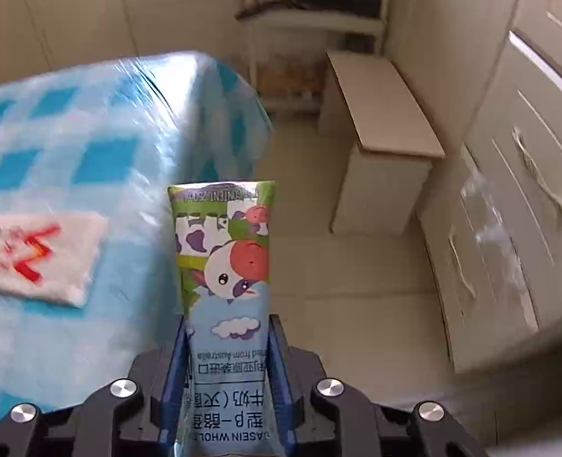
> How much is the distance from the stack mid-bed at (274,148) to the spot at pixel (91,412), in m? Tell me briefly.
I can't find the stack mid-bed in this picture.
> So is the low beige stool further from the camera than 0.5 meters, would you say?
Yes.
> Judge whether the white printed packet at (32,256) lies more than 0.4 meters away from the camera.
No.
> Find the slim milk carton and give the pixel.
(225,261)
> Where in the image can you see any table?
(38,142)
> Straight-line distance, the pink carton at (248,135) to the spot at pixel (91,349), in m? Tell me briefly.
I don't see the pink carton anywhere in the frame.
